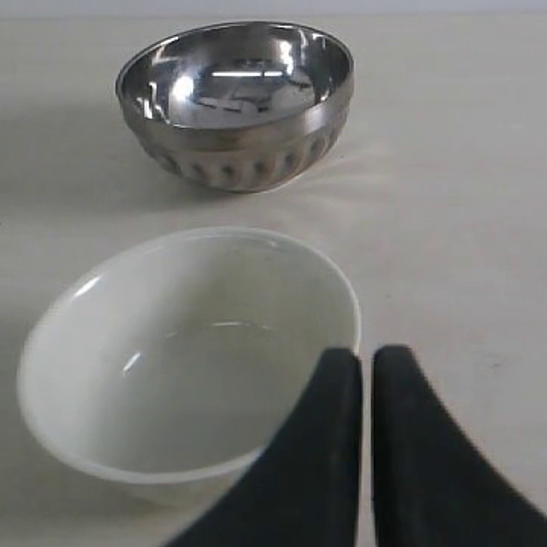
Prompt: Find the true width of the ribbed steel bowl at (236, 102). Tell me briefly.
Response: Somewhere near 12.2 cm.

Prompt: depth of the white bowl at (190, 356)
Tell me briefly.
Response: The depth is 34.2 cm.

